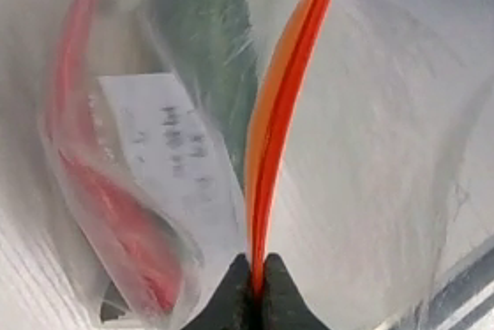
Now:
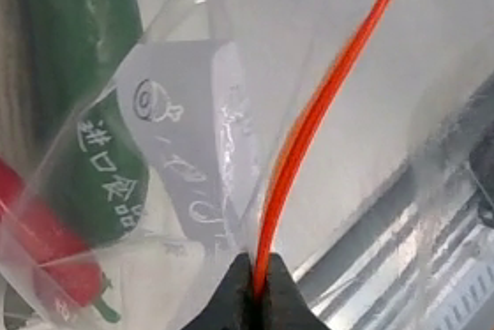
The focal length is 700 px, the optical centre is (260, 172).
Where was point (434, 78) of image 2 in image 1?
out of view
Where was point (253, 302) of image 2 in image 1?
on the gripper
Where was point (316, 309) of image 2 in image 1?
out of view
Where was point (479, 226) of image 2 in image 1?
out of view
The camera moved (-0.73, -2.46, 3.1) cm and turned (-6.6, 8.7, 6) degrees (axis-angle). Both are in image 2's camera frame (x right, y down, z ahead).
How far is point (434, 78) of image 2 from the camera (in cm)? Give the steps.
Match in image 1: out of view, so can't triangulate
Depth by eye: about 47.6 cm
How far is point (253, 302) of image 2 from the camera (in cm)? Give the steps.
Match in image 1: it moves with the camera, so can't triangulate
Depth by eye: about 12.1 cm
